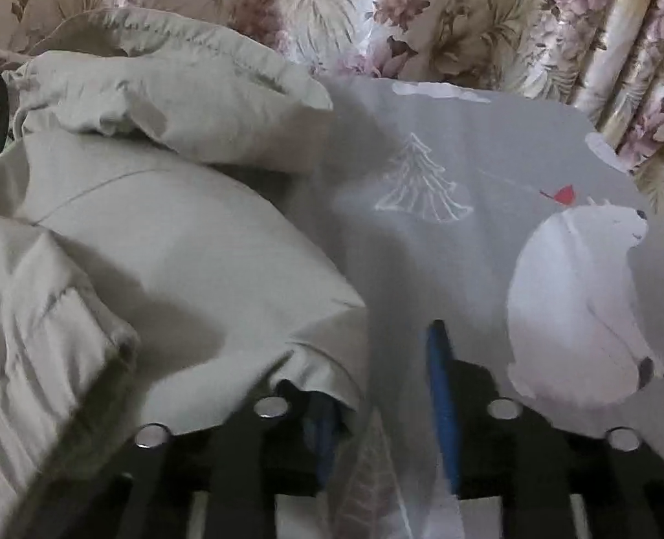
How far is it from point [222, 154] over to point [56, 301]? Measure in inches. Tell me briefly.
Looks like 3.6 in.

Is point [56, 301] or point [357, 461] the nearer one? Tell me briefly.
Looks like point [56, 301].

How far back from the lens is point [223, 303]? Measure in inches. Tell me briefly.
Somewhere near 4.6 in.

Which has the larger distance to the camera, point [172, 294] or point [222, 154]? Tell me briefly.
Point [222, 154] is the farther one.

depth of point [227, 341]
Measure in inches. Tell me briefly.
It's about 4.5 in away.

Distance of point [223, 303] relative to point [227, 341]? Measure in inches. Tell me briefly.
~0.4 in

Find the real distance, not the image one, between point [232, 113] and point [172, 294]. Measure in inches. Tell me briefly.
About 3.2 in, straight-line.

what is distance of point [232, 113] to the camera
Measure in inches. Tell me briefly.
Looks like 6.0 in.

